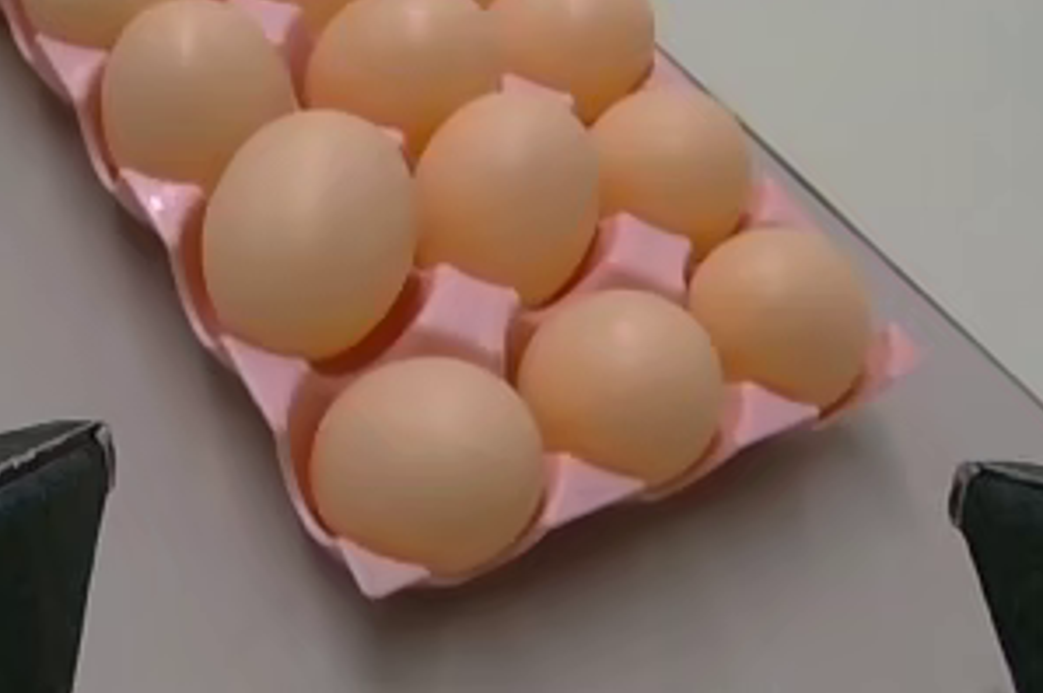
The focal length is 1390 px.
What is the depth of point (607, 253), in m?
0.292
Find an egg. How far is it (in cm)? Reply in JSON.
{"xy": [425, 453], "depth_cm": 24.2}
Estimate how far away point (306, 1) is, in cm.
32.6
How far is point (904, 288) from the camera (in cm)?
35.7
